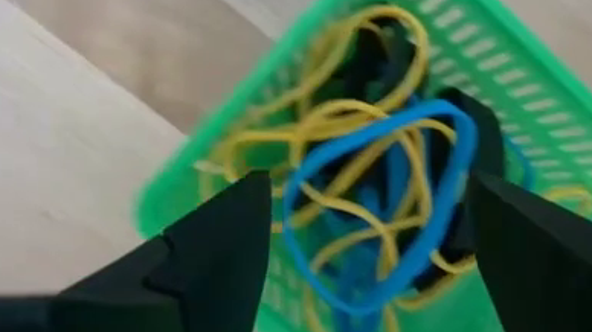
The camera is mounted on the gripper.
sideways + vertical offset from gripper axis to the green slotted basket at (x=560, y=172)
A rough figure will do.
8 centimeters right, then 3 centimeters down
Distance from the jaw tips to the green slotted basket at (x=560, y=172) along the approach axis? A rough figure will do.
approx. 7 centimeters
